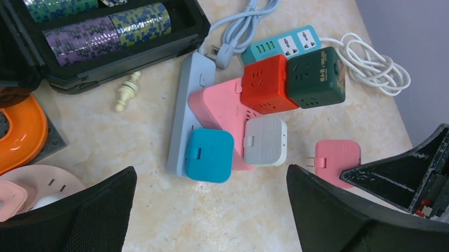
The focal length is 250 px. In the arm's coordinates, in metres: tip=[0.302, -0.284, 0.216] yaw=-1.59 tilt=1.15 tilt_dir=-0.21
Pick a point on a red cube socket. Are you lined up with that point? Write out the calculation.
Red cube socket: pixel (264, 95)
Going straight down, the gripper lands at: (153, 187)
Gap right in the picture ≈ 0.122 m
Gap up in the picture ≈ 0.117 m
Picture right, in the arm's axes = (cos(yaw), sin(yaw)) = (cos(-1.59), sin(-1.59)) = (-0.019, -1.000)
Picture up, in the arm's axes = (-sin(yaw), cos(yaw)) = (1.000, -0.019)
Move = gap right · picture right + gap up · picture up = 0.122 · (-0.019, -1.000) + 0.117 · (1.000, -0.019) = (0.115, -0.124) m
Goal = tip + move = (0.302, -0.284) + (0.115, -0.124) = (0.417, -0.408) m
Length of the move = √(0.115² + (-0.124)²) = 0.169 m
Lined up (within 0.02 m)? 0.169 ≥ 0.02, so no
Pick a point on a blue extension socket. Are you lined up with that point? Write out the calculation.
Blue extension socket: pixel (298, 41)
Going straight down, the gripper lands at: (153, 187)
Gap right in the picture ≈ 0.232 m
Gap up in the picture ≈ 0.257 m
Picture right, in the arm's axes = (cos(yaw), sin(yaw)) = (cos(-1.59), sin(-1.59)) = (-0.019, -1.000)
Picture up, in the arm's axes = (-sin(yaw), cos(yaw)) = (1.000, -0.019)
Move = gap right · picture right + gap up · picture up = 0.232 · (-0.019, -1.000) + 0.257 · (1.000, -0.019) = (0.253, -0.237) m
Goal = tip + move = (0.302, -0.284) + (0.253, -0.237) = (0.555, -0.521) m
Length of the move = √(0.253² + (-0.237)²) = 0.347 m
Lined up (within 0.02 m)? 0.347 ≥ 0.02, so no
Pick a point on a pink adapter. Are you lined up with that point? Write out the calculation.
Pink adapter: pixel (337, 154)
Going straight down, the gripper lands at: (153, 187)
Gap right in the picture ≈ 0.228 m
Gap up in the picture ≈ 0.044 m
Picture right, in the arm's axes = (cos(yaw), sin(yaw)) = (cos(-1.59), sin(-1.59)) = (-0.019, -1.000)
Picture up, in the arm's axes = (-sin(yaw), cos(yaw)) = (1.000, -0.019)
Move = gap right · picture right + gap up · picture up = 0.228 · (-0.019, -1.000) + 0.044 · (1.000, -0.019) = (0.040, -0.229) m
Goal = tip + move = (0.302, -0.284) + (0.040, -0.229) = (0.342, -0.513) m
Length of the move = √(0.040² + (-0.229)²) = 0.232 m
Lined up (within 0.02 m)? 0.232 ≥ 0.02, so no
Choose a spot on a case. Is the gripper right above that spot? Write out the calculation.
Case: pixel (8, 51)
Going straight down, the gripper lands at: (153, 187)
Gap right in the picture ≈ -0.157 m
Gap up in the picture ≈ 0.122 m
Picture right, in the arm's axes = (cos(yaw), sin(yaw)) = (cos(-1.59), sin(-1.59)) = (-0.019, -1.000)
Picture up, in the arm's axes = (-sin(yaw), cos(yaw)) = (1.000, -0.019)
Move = gap right · picture right + gap up · picture up = -0.157 · (-0.019, -1.000) + 0.122 · (1.000, -0.019) = (0.125, 0.155) m
Goal = tip + move = (0.302, -0.284) + (0.125, 0.155) = (0.427, -0.129) m
Length of the move = √(0.125² + 0.155²) = 0.199 m
Lined up (within 0.02 m)? 0.199 ≥ 0.02, so no
